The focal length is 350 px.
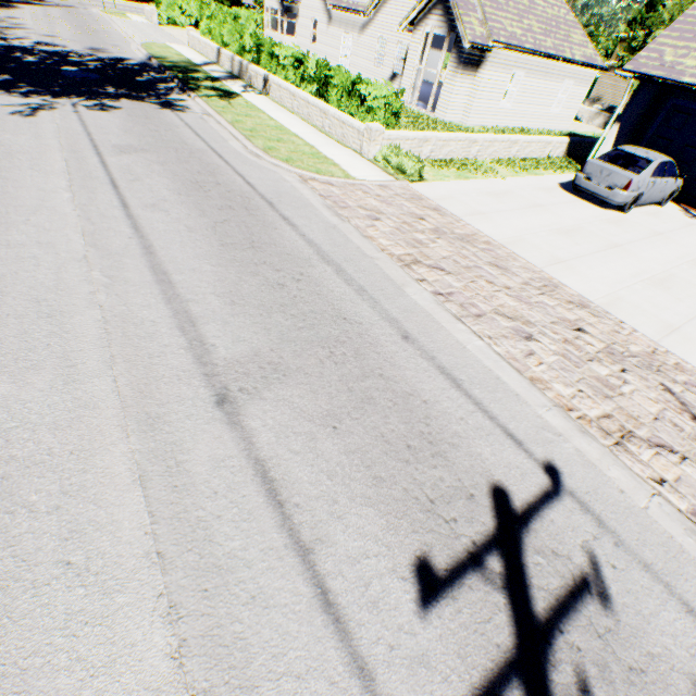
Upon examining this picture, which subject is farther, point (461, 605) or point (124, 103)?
point (124, 103)

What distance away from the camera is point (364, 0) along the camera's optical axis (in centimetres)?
2241

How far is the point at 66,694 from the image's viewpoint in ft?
7.04

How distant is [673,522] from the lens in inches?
144

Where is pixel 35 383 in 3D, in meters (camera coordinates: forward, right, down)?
(3.62, -3.26, 0.37)

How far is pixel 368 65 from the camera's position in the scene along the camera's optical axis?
23406 mm

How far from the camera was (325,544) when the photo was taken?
117 inches

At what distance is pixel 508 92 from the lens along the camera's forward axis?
25.9m

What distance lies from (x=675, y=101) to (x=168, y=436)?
822 inches

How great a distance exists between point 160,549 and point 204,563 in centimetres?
38

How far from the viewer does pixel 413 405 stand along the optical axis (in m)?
4.24

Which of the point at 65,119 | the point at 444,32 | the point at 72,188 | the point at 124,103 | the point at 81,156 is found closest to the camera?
the point at 72,188

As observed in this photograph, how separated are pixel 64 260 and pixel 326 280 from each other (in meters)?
3.88

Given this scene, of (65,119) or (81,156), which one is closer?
(81,156)

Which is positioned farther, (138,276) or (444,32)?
(444,32)

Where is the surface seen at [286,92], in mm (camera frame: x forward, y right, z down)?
(14047, -2480, -10294)

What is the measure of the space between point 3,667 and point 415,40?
2530 cm

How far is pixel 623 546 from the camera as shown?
3387 millimetres

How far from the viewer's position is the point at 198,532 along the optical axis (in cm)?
290

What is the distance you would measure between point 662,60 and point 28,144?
64.1ft

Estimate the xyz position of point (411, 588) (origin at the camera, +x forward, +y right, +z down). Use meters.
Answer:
(2.85, 0.52, 1.97)

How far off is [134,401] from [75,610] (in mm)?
1804

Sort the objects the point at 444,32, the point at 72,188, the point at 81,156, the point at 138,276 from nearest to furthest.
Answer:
1. the point at 138,276
2. the point at 72,188
3. the point at 81,156
4. the point at 444,32
